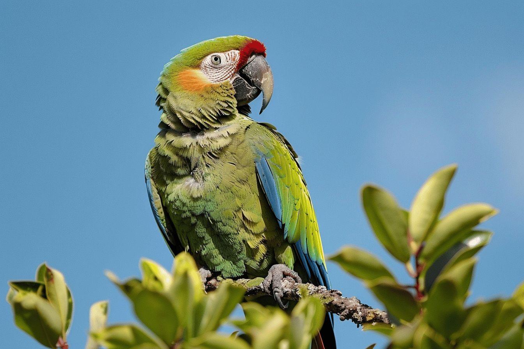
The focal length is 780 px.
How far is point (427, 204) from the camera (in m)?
0.991
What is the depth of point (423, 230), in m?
0.991
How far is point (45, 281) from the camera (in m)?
1.054
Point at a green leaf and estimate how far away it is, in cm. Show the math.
Location: (429, 203)
Edge pixels: (413, 239), (448, 165)
Apparent size = sqrt((448 - 413)^2 + (239 - 165)^2) = 82 px
Physical size: about 10.5 cm
Depth = focal length * physical size / apparent size = 780 * 10.5 / 82 = 99.9 cm
